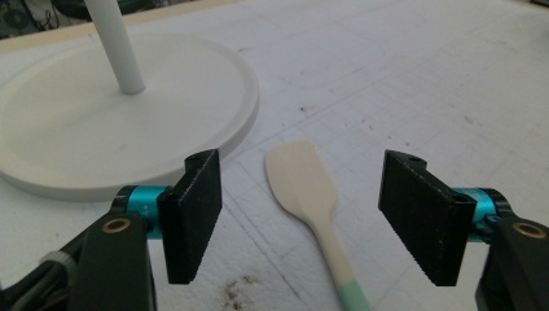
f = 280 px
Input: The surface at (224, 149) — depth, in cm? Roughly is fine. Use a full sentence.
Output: The distance from the camera to the surface at (224, 149) is 20 cm.
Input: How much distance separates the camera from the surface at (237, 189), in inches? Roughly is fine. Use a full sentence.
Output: From the lens, the surface at (237, 189) is about 7 in away.
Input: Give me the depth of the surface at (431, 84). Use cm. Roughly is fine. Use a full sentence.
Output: The distance between the lens and the surface at (431, 84) is 30 cm.
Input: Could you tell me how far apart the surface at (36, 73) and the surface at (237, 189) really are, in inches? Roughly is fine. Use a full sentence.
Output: Between the surface at (36, 73) and the surface at (237, 189), the distance is 9 in.
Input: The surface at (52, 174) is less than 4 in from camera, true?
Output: No.
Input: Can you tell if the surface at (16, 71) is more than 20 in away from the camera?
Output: No.
